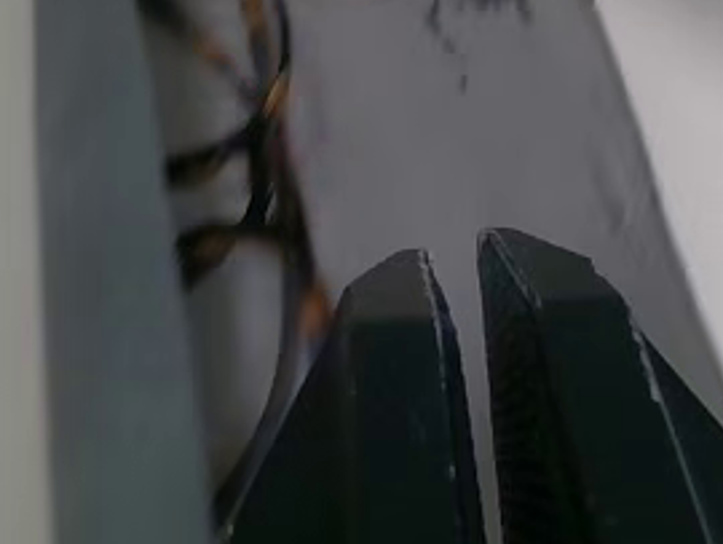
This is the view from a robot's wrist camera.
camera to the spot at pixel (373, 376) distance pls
7.2 centimetres
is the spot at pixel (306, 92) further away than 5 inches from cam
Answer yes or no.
Yes
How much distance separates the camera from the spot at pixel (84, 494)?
15.2 centimetres
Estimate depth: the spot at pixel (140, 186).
15.3 centimetres
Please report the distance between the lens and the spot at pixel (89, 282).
15.8 centimetres
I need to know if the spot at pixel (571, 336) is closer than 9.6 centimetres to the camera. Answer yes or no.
Yes
